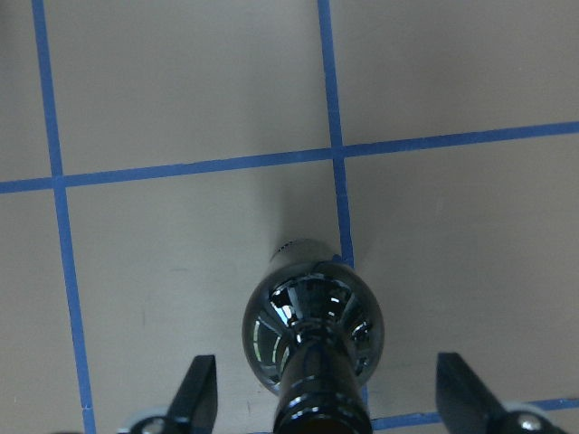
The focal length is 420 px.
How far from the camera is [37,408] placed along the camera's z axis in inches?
14.45

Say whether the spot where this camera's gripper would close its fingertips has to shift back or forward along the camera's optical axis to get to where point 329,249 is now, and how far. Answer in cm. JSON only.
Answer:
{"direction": "forward", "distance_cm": 20.0}

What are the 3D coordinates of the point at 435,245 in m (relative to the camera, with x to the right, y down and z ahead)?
(0.122, 0.025, 0.361)

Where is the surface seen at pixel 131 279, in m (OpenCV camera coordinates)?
(-0.140, 0.055, 0.362)

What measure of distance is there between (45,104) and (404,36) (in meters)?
0.309

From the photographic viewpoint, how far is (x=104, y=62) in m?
0.353

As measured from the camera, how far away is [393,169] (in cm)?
35.7

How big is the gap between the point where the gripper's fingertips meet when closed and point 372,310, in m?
0.057

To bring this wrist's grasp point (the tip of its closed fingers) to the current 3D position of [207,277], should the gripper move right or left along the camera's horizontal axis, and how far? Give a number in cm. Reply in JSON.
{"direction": "left", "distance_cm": 8.6}

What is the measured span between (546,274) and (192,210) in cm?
31.2

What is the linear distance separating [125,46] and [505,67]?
12.65 inches

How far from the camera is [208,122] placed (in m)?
0.355

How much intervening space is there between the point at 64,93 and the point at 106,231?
0.122 metres

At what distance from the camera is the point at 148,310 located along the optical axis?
1.191ft

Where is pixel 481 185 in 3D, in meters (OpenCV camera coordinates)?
(0.161, -0.026, 0.358)

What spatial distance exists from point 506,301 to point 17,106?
452mm

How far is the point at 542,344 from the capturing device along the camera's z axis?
1.198ft

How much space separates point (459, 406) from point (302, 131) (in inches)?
10.44

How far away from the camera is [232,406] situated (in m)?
0.367

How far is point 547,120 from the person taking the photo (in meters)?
0.355

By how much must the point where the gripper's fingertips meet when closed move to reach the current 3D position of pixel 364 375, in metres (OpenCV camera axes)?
(0.023, 0.019, 0.044)

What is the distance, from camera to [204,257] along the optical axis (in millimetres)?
361
